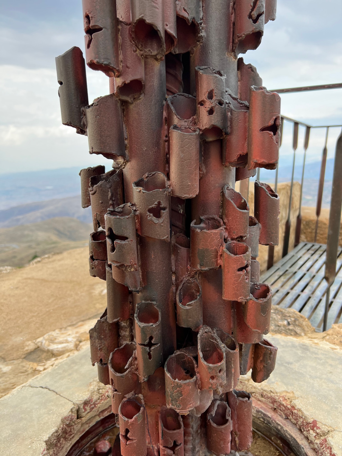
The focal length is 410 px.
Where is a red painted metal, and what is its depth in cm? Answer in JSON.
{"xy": [266, 213], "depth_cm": 77.3}
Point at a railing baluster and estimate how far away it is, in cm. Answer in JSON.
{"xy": [272, 247], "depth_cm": 223.0}
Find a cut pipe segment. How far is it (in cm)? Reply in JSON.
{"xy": [72, 89], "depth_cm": 71.0}
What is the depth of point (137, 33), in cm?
65.0
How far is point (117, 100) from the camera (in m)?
0.69
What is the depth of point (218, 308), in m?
0.78
